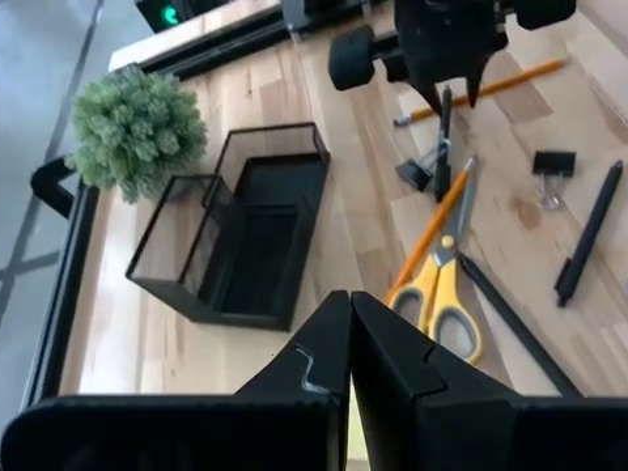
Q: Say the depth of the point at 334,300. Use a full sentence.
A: The point at 334,300 is at a depth of 98 mm.
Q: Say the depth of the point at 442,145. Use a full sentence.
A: The point at 442,145 is at a depth of 415 mm.
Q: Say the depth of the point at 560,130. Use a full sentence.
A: The point at 560,130 is at a depth of 390 mm.
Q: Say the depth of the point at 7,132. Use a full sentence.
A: The point at 7,132 is at a depth of 2803 mm.
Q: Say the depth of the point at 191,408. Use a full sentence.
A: The point at 191,408 is at a depth of 34 mm.
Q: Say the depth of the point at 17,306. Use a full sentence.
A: The point at 17,306 is at a depth of 1847 mm.
